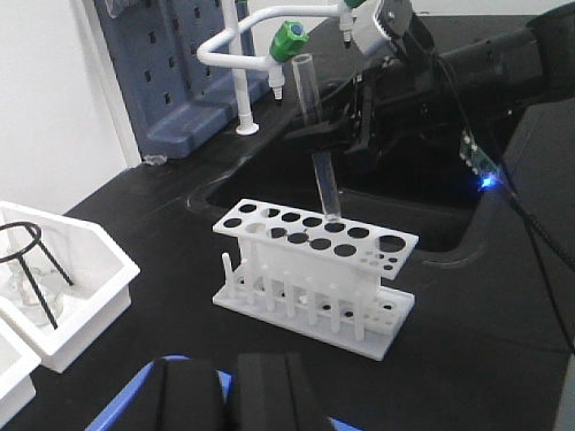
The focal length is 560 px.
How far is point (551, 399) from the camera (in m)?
0.528
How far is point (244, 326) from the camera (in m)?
0.667
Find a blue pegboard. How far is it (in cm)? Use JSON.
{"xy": [181, 100], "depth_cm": 109.3}
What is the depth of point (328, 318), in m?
0.640
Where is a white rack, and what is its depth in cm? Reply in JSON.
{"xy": [308, 275], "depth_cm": 62.5}
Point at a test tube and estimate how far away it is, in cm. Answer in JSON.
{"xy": [303, 66], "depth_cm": 47.9}
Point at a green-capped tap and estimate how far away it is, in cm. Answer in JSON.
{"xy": [290, 39], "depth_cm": 76.9}
